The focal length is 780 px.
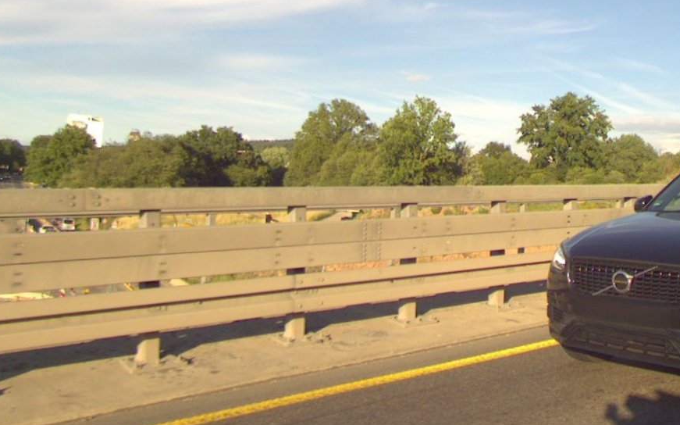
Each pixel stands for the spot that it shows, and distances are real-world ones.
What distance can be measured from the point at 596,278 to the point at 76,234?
3732 mm

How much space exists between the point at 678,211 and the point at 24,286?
5.02m

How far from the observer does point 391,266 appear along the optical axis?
7.20 meters

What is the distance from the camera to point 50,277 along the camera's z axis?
5.36 metres

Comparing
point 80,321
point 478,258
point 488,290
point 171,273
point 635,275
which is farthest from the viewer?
point 80,321

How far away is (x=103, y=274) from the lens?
5587 millimetres

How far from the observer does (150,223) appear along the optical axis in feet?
19.4

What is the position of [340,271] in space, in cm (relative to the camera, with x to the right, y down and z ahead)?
(1, 49, 680)

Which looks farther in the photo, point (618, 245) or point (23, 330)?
point (23, 330)

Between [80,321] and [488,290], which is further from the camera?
[80,321]

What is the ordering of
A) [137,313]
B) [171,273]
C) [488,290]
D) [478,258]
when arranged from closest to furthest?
[171,273]
[478,258]
[488,290]
[137,313]

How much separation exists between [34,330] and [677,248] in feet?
154

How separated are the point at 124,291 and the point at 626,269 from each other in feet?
11.7

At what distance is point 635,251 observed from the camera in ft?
17.8

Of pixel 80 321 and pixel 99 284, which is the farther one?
pixel 80 321

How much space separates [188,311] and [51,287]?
48102 millimetres

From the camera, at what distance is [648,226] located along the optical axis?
5616mm

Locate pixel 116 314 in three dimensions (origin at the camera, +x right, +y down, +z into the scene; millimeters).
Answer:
(-13695, 6006, 49548)

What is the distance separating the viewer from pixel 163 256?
19.1 feet

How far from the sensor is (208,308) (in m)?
53.6

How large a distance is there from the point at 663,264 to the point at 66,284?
13.4ft

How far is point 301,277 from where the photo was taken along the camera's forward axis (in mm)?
6569

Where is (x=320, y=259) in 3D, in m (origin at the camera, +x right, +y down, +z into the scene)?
(-0.15, 0.38, 6.69)
